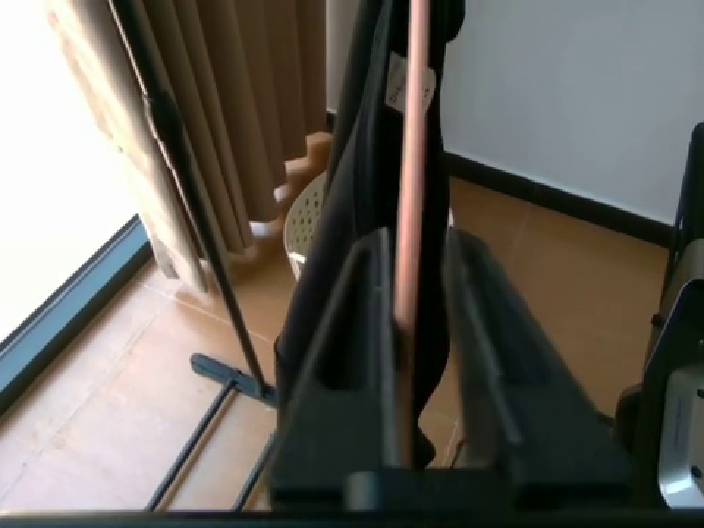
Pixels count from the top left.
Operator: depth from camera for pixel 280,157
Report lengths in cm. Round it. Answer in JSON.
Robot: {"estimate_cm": 142}
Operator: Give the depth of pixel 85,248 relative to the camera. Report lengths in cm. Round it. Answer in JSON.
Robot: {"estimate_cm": 138}
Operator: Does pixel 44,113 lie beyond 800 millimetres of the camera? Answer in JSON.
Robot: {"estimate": true}
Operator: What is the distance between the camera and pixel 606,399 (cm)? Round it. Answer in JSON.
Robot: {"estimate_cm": 115}
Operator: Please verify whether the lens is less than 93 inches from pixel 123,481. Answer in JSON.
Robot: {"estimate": true}
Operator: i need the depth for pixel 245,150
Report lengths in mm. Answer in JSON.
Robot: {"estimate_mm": 1208}
